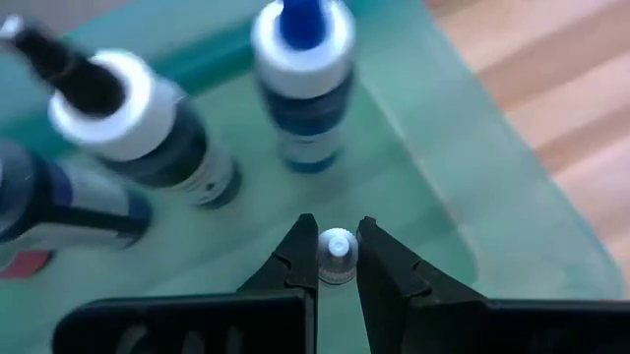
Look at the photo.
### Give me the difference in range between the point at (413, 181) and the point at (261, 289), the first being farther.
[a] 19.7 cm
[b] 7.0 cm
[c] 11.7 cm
c

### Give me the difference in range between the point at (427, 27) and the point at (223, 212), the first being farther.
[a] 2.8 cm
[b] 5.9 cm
a

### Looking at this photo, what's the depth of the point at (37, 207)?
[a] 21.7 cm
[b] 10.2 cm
b

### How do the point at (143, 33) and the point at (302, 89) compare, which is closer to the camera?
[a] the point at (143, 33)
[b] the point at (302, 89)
b

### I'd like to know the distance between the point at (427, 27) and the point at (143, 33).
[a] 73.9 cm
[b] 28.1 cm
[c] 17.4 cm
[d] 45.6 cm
c

